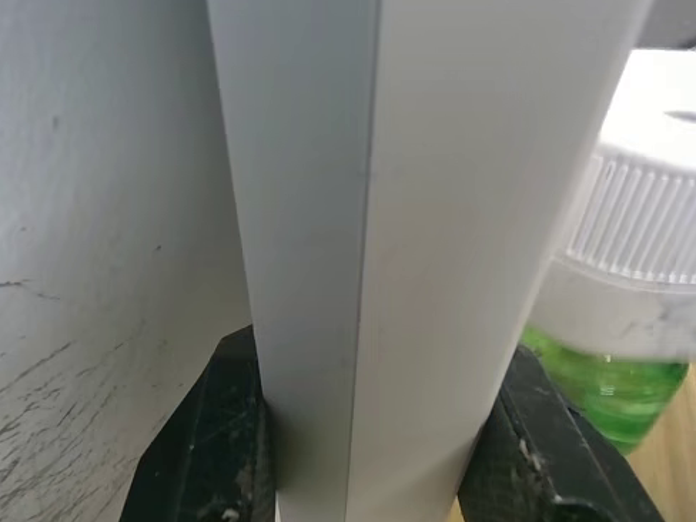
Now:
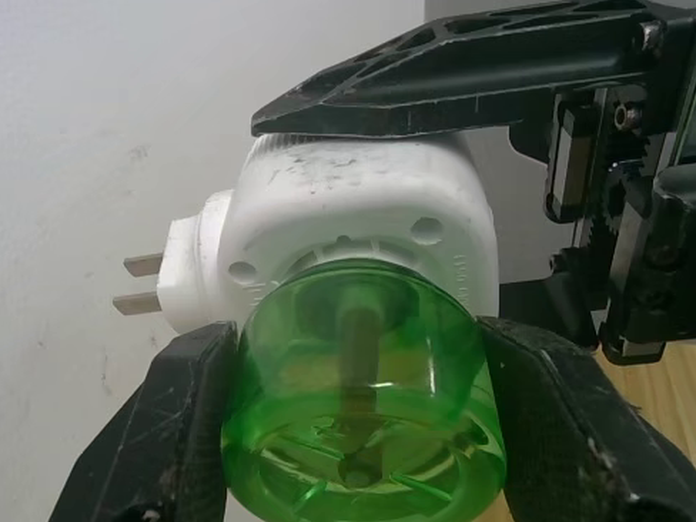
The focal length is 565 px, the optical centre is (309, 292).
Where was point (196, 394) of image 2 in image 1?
on the gripper
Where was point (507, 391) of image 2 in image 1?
on the gripper
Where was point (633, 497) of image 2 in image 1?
on the gripper
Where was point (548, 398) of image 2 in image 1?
on the gripper
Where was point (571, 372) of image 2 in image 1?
on the gripper
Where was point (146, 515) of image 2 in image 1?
on the gripper
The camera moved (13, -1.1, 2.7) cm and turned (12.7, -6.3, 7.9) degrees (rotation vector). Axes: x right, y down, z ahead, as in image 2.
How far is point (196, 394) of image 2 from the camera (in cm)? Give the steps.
In image 1: it moves with the camera, so can't triangulate
Depth ≈ 7.2 cm
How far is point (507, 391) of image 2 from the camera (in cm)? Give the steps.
In image 1: it moves with the camera, so can't triangulate
Depth ≈ 8.3 cm
